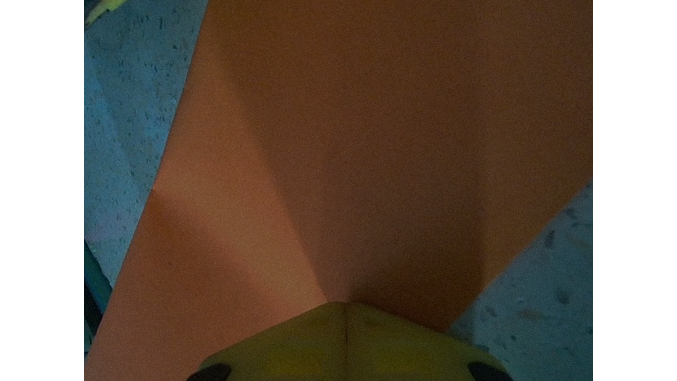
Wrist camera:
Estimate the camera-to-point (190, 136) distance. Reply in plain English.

Point (190, 136) sits about 12.5 centimetres away.

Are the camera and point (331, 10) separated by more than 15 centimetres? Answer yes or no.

No

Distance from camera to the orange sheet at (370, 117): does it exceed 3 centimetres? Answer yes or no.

Yes

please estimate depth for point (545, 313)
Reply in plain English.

6.1 centimetres or so.

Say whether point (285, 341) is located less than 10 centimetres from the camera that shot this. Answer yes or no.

Yes

